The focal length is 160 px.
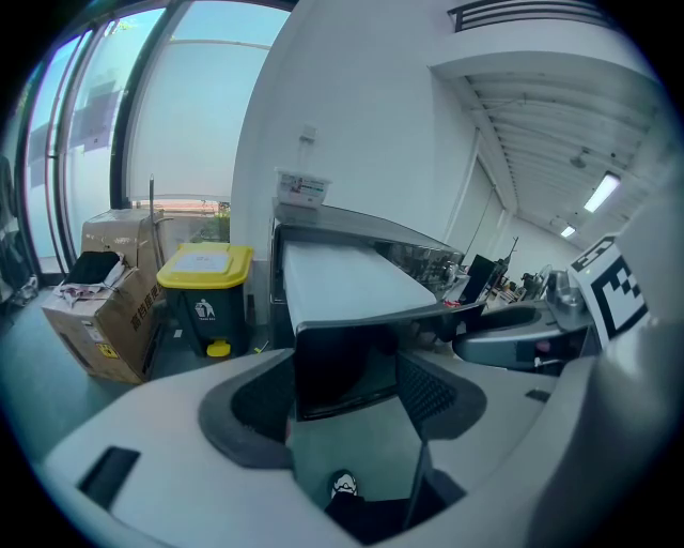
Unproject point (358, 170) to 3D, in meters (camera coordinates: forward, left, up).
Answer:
(1.005, -0.097, 0.699)

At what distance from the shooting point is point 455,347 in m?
0.123

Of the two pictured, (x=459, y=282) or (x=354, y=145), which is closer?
(x=354, y=145)

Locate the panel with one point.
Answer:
(343, 369)

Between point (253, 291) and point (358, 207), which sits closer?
point (253, 291)

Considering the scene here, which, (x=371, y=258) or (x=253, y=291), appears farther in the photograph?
(x=253, y=291)

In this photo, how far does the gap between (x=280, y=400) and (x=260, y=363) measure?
0.027m

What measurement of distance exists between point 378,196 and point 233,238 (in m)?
1.064

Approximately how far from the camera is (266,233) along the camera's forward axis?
925mm

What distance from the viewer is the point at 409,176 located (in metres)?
1.219

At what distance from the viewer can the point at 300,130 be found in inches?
28.37

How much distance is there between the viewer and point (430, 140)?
1.120 metres

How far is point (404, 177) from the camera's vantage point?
1.199 meters

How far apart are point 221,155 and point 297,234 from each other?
1152 mm

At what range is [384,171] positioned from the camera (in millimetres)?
1093

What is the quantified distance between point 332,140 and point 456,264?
974 millimetres

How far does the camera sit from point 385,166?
1074mm

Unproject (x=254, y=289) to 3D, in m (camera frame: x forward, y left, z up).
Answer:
(0.901, 0.546, -0.109)
